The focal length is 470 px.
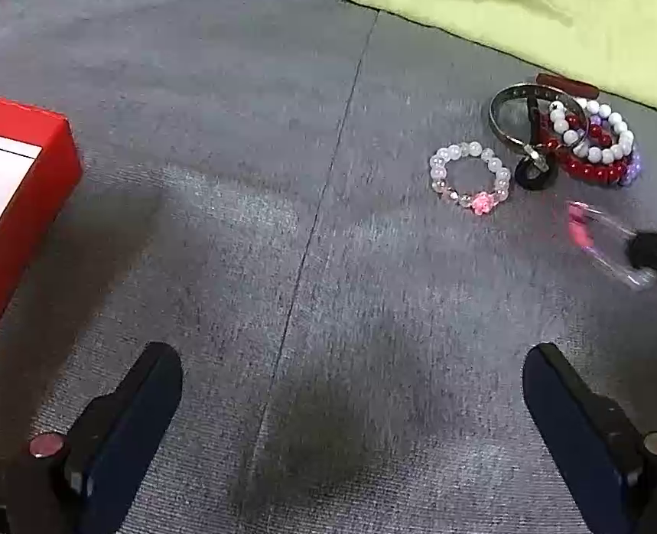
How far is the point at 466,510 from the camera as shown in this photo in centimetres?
13.9

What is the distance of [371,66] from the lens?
0.271 metres

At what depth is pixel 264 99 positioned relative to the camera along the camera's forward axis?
0.236 m

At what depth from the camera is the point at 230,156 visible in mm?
210

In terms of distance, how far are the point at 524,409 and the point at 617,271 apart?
103 millimetres

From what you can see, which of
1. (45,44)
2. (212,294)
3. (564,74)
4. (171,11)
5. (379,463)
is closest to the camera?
(379,463)

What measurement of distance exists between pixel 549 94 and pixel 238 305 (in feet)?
0.759

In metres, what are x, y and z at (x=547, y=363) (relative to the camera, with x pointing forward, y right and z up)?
(0.096, 0.048, -0.022)

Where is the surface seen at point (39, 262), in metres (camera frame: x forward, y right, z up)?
(0.160, -0.114, -0.001)

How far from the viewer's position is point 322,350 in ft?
0.545

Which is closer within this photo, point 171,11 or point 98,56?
point 98,56

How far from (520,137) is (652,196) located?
4.13 inches

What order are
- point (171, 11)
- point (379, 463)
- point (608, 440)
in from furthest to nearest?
point (171, 11)
point (379, 463)
point (608, 440)

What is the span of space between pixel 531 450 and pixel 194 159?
0.187 m

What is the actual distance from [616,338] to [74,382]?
8.82 inches

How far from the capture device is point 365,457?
0.146m

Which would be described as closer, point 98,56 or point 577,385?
point 577,385

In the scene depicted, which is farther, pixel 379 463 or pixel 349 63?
pixel 349 63

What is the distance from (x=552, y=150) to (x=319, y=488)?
21.4cm

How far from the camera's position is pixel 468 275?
196 millimetres

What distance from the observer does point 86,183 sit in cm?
18.5

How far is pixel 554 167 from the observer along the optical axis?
0.240m

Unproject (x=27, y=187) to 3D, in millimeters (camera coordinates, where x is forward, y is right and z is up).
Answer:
(142, -108, 26)
